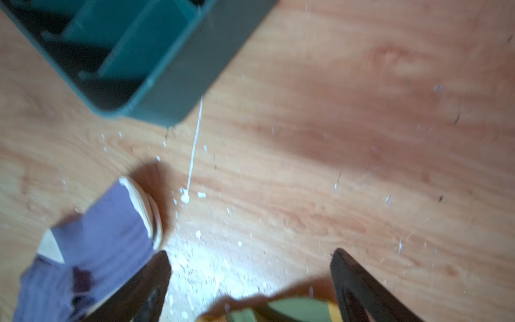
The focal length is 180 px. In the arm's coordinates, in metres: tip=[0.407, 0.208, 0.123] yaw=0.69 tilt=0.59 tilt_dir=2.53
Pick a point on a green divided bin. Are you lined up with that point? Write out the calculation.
Green divided bin: pixel (140, 55)
Going straight down, the gripper lands at: (266, 214)
Error right in the picture ≈ -0.122 m
Error up in the picture ≈ 0.154 m
Picture right, in the arm's axes = (cos(yaw), sin(yaw)) = (cos(0.69), sin(0.69)) = (0.771, 0.637)
Picture up, in the arm's axes = (-sin(yaw), cos(yaw)) = (-0.637, 0.771)
Move = error right · picture right + error up · picture up = -0.122 · (0.771, 0.637) + 0.154 · (-0.637, 0.771) = (-0.192, 0.041) m
Target = tip + move = (0.407, 0.208) + (-0.192, 0.041) = (0.215, 0.249) m
Distance to move = √((-0.192)² + 0.041²) = 0.196 m
Lined up (within 0.02 m)? 0.196 ≥ 0.02, so no
